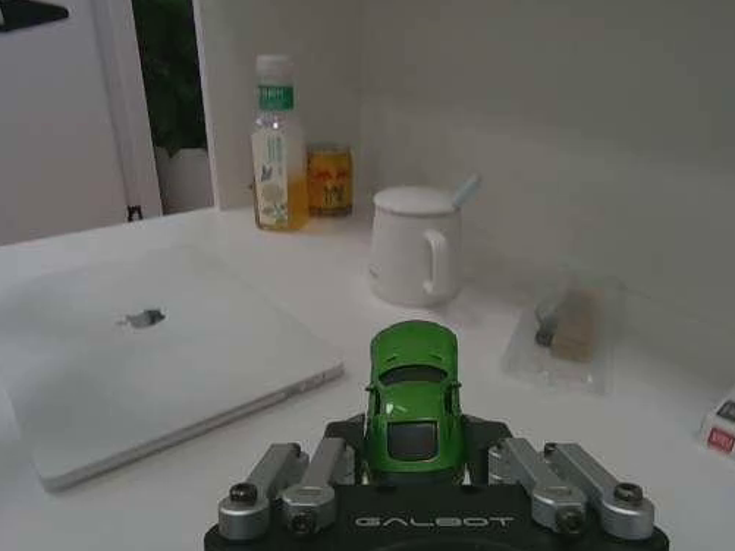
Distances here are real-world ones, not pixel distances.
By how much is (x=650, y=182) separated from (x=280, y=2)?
48.5cm

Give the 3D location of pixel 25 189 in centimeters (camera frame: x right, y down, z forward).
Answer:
(-118.6, -29.6, 202.5)

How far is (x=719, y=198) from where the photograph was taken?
473 millimetres

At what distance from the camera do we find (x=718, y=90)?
1.484ft

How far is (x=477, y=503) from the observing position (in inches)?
4.76

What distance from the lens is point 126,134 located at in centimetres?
201.7

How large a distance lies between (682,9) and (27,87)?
2.026m

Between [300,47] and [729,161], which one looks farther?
[300,47]

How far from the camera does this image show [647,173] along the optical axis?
51.7 centimetres

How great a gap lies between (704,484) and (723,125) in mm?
288

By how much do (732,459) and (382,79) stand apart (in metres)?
0.613

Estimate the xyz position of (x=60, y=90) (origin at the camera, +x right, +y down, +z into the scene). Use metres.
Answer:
(-1.030, -0.622, 1.974)

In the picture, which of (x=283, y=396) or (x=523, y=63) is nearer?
(x=283, y=396)

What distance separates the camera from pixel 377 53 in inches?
30.49

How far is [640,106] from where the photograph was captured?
50.8cm

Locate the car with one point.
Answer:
(411, 387)

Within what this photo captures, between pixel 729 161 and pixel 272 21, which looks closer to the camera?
pixel 729 161

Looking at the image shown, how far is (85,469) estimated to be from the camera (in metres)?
0.348
